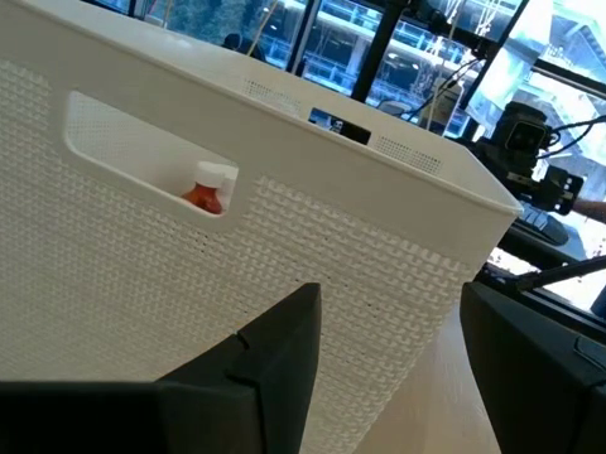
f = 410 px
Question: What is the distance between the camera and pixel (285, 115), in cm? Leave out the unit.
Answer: 14.9

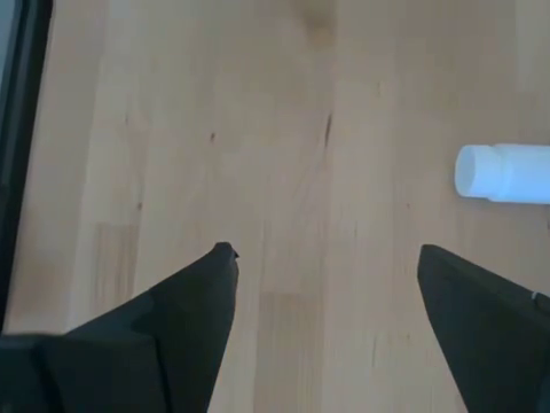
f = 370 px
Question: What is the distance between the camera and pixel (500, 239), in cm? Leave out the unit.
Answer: 25.7

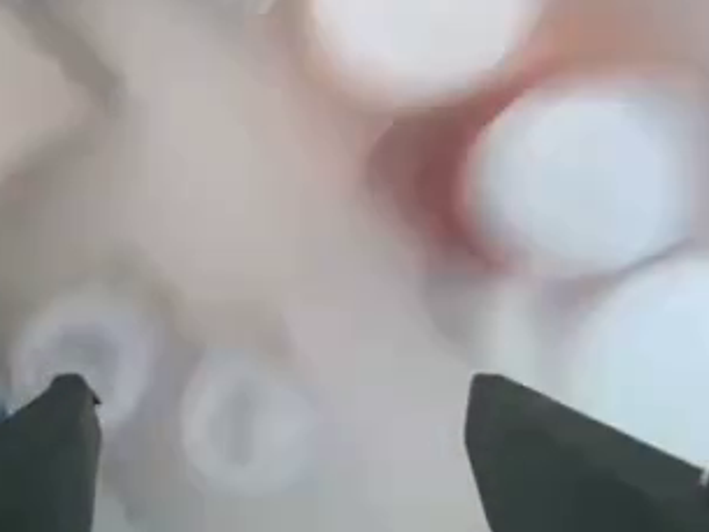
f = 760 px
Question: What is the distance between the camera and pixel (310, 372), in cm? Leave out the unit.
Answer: 22.4

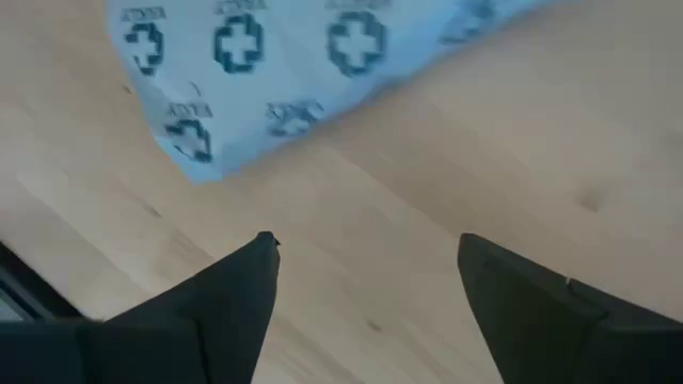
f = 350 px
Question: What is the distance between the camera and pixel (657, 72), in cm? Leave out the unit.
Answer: 14.6

